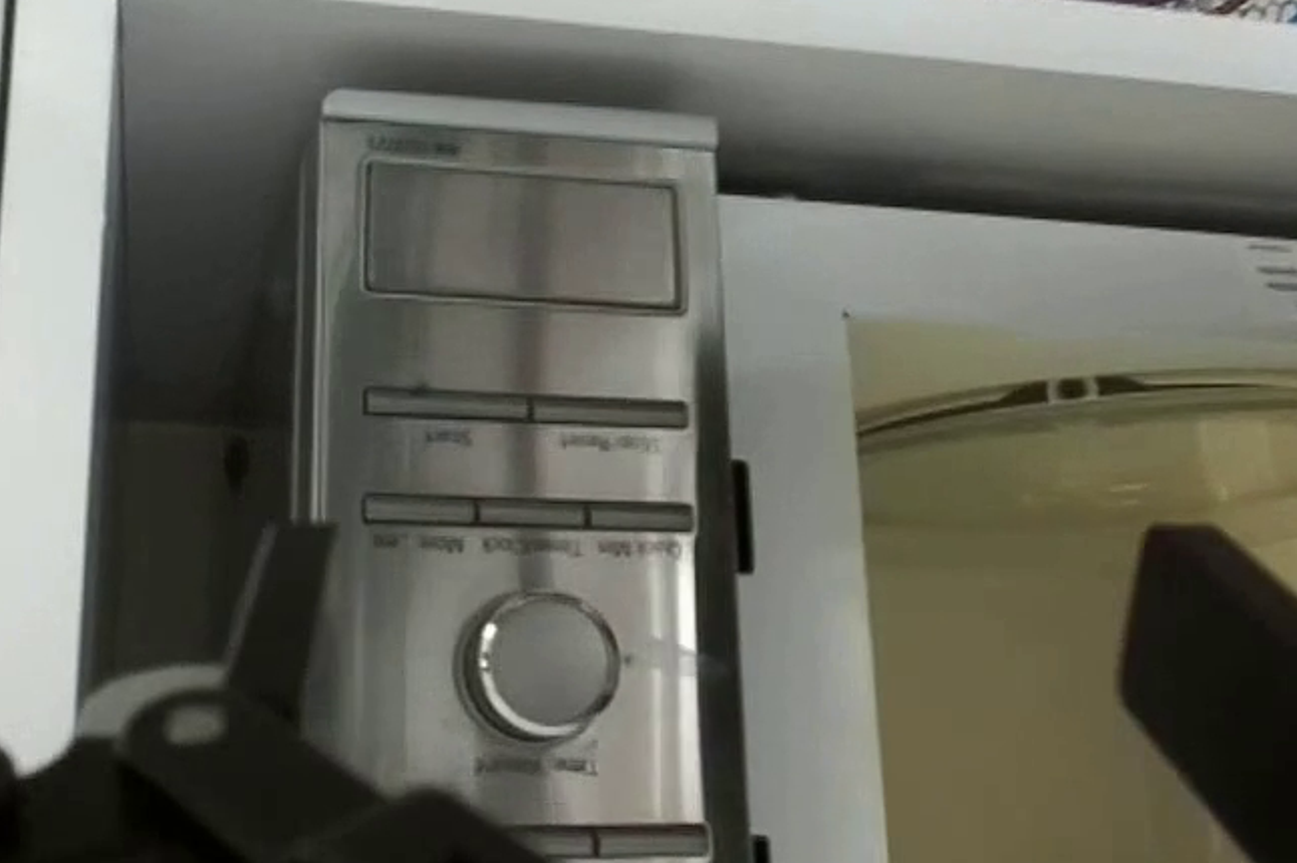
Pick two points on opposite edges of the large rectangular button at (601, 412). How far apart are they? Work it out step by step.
Physical size ~ 3.2 cm
Edge pixels: (532, 410), (687, 415)
Apparent size = sqrt((687 - 532)**2 + (415 - 410)**2) = 155 px
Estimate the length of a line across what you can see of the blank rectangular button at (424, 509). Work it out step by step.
Physical size ~ 2.2 cm
Edge pixels: (364, 509), (474, 509)
Apparent size = 474 - 364 = 110 px
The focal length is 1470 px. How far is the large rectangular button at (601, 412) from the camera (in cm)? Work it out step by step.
Depth = focal length * physical size / apparent size = 1470 * 3.2 / 155 = 30.3 cm
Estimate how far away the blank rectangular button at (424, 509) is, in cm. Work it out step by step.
Depth = focal length * physical size / apparent size = 1470 * 2.2 / 110 = 29.4 cm
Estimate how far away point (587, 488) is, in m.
0.293
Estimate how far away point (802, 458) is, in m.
0.342
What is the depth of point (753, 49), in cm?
32.2
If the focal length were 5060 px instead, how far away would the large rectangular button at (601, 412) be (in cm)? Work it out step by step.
Depth = focal length * physical size / apparent size = 5060 * 3.2 / 155 = 104.5 cm
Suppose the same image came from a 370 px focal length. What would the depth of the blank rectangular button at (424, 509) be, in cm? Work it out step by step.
Depth = focal length * physical size / apparent size = 370 * 2.2 / 110 = 7.4 cm
